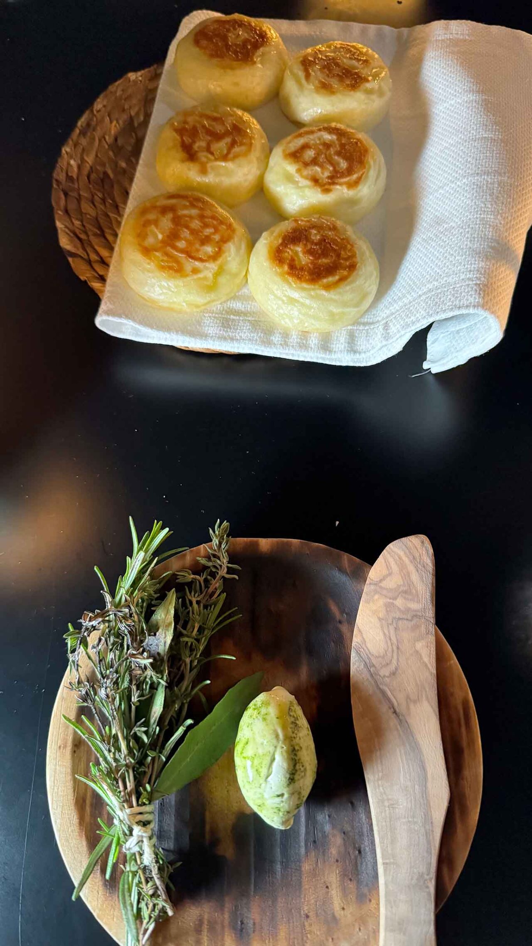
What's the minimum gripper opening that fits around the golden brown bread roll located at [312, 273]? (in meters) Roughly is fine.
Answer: Best guess: 0.07 m.
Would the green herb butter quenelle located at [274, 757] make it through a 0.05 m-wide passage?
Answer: yes
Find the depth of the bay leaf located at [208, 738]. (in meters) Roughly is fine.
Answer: 0.31 m or so.
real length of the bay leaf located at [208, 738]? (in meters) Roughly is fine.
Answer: Approximately 0.07 m.
